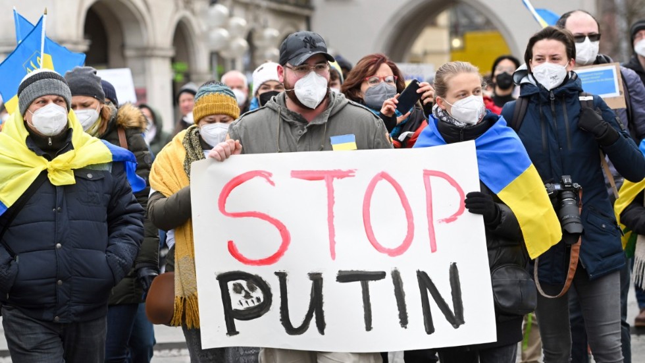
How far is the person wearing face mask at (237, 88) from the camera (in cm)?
1828.1
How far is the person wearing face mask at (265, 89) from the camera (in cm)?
1381.2
